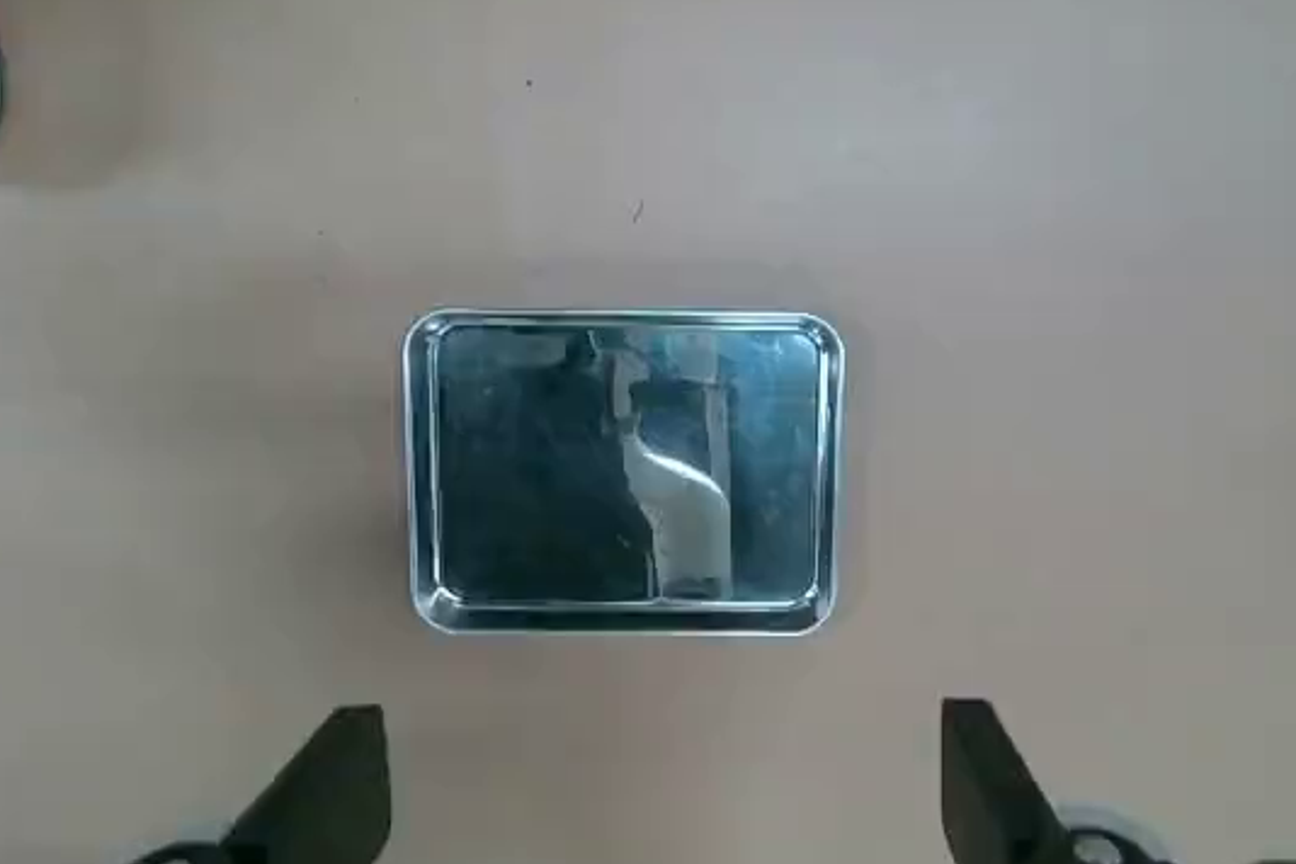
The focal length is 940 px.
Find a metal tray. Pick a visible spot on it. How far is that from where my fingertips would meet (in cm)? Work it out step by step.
Where the fingertips would meet: at (672, 707), depth ~ 15.6 cm
Metal tray: at (627, 472), depth ~ 58.7 cm
Forward = object depth - fingertip depth = 58.7 - 15.6 = 43.1 cm
Right of the fingertips ~ -5.2 cm
Down from the fingertips ~ 0.4 cm
Total distance = sqrt(forward**2 + right**2 + down**2) = sqrt(43.1**2 + (-5.2)**2 + 0.4**2) = 43.4 cm
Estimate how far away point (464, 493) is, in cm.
58.7
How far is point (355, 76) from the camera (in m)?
0.553
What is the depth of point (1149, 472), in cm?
59.8
